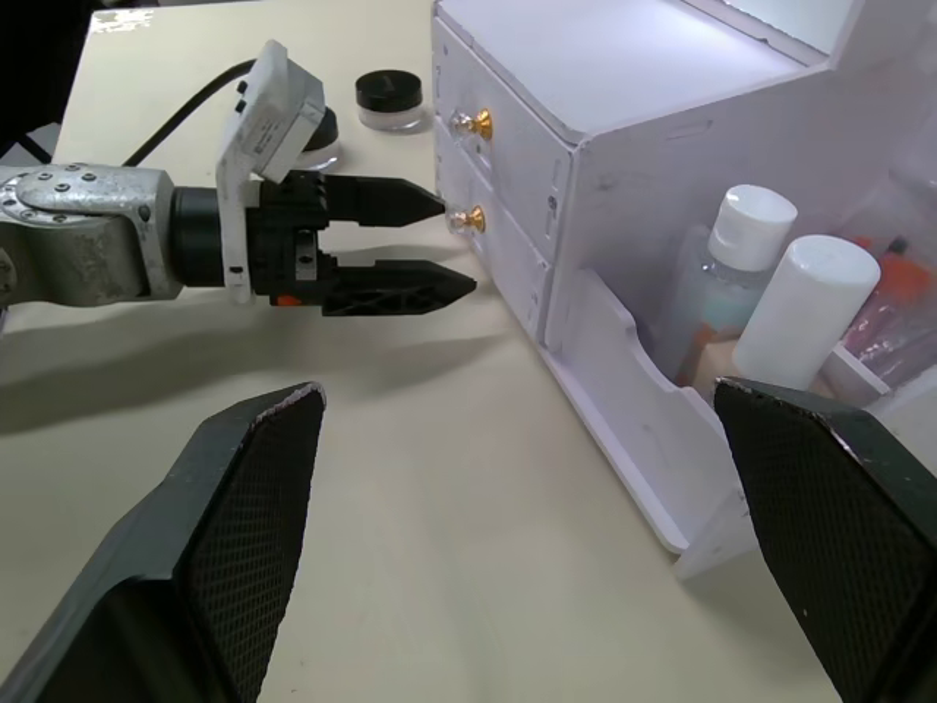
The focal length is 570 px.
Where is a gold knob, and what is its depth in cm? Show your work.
Position in the image: (479, 125)
Edge pixels: (451, 124), (492, 124)
Size in the image = 492 - 451 = 41 px
Actual size ≈ 1.9 cm
Distance from the camera = focal length · actual size / size in the image = 570 · 1.9 / 41 = 26.4 cm
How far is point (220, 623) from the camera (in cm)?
6.0
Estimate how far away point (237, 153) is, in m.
0.23
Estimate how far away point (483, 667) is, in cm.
18.9
